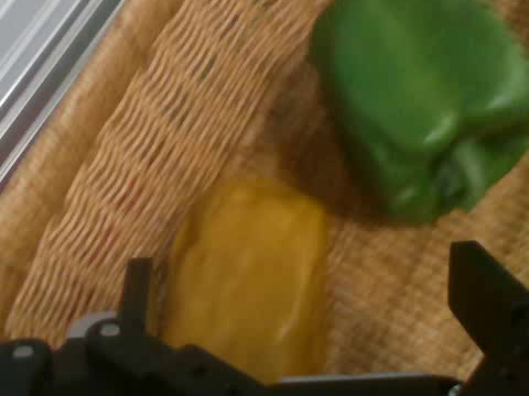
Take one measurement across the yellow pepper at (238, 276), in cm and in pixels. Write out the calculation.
Real size: about 5.6 cm
Edge pixels: (167, 269), (326, 286)
Size in pixels = sqrt((326 - 167)^2 + (286 - 269)^2) = 160 px
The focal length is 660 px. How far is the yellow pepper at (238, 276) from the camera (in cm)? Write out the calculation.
Distance from the camera = focal length * real size / size in pixels = 660 * 5.6 / 160 = 23.1 cm
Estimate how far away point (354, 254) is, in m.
0.263
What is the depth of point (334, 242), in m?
0.267
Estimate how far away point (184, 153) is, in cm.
27.9
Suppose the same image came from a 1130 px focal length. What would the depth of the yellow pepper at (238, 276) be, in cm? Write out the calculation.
Distance from the camera = focal length * real size / size in pixels = 1130 * 5.6 / 160 = 39.5 cm
